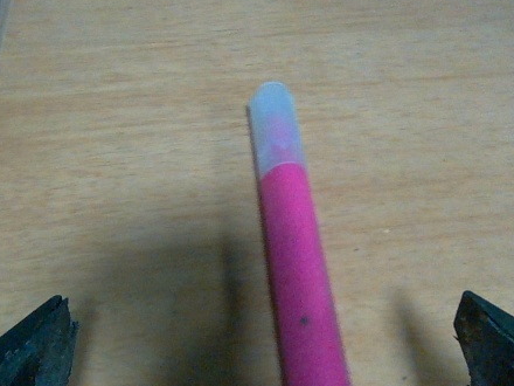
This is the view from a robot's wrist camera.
left or right of the jaws: the marker located at 303,311
Answer in a sentence.
Answer: In the photo, the marker located at 303,311 is found to the right of the gripper.
What distance along the pointing axis separates the jaws from the marker located at 303,311 (m)? Answer in a sentence.
Answer: In the gripper's forward direction, the gap from the tips to the marker located at 303,311 measures 0.013 meters.
